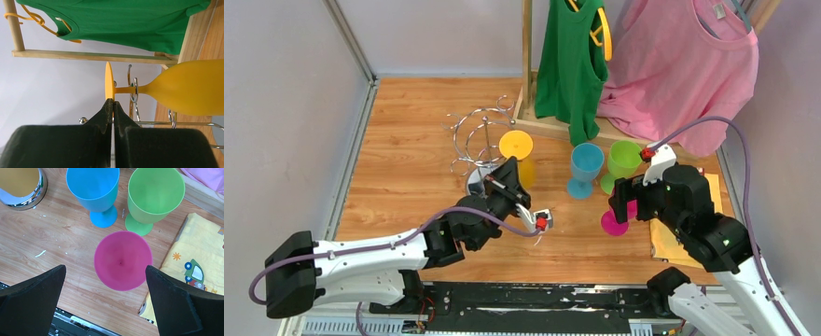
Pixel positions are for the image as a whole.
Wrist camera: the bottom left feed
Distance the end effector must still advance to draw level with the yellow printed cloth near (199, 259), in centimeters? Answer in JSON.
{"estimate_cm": 11.7}
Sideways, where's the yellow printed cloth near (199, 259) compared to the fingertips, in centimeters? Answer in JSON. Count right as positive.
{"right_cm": 22.3}
